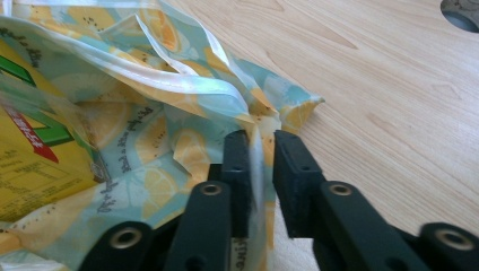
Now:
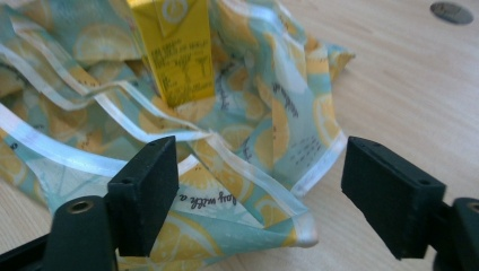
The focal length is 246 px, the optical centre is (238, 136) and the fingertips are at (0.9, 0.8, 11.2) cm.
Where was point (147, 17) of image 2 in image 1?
out of view
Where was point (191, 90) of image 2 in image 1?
[42, 196]
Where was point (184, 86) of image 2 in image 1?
[22, 196]
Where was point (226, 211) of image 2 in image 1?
out of view
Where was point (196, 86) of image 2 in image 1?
[48, 190]
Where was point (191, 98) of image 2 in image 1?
[51, 201]
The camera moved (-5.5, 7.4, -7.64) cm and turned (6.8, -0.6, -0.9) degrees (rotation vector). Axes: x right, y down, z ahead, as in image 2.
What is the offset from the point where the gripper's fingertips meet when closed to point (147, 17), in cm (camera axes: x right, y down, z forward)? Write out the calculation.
Match in image 1: out of view, so can't triangulate
Depth ~ 12.6 cm
Right of the camera = (x - centre x) * depth / focal length = (147 - 238) * 12.6 / 246 = -4.7 cm
Down from the camera = (y - centre y) * depth / focal length = (17 - 136) * 12.6 / 246 = -6.1 cm
Offset = (right, down, depth) - fingertips = (-4.7, -6.1, 12.6) - (0.9, 0.8, 11.2) = (-5.6, -6.9, 1.4) cm
Would the fingertips close on that exact spot? no
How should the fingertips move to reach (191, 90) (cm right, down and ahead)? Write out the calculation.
Match in image 1: (42, 196)
Lens distortion: small
Corrected for the turn = (42, 196) rotated by (-6.8, 0.6, 0.9) degrees = (38, 224)
Shift in x = 38 - 191 = -153 px
Pixels from centre = 38 - 238 = -200 px
Depth = (focal length * move right - pixels from centre * move ahead) / shift = (246 * (-5.5) - (-200) * (-7.64)) / (-153) = (-1353 - 1528) / (-153) = -2881 / (-153) = 18.8 cm
Right of the camera = (x - centre x) * depth / focal length = (191 - 238) * 18.8 / 246 = -3.6 cm
Down from the camera = (y - centre y) * depth / focal length = (90 - 136) * 18.8 / 246 = -3.5 cm
Offset = (right, down, depth) - fingertips = (-3.6, -3.5, 18.8) - (0.9, 0.8, 11.2) = (-4.5, -4.3, 7.6) cm
Would the fingertips close on that exact spot? no
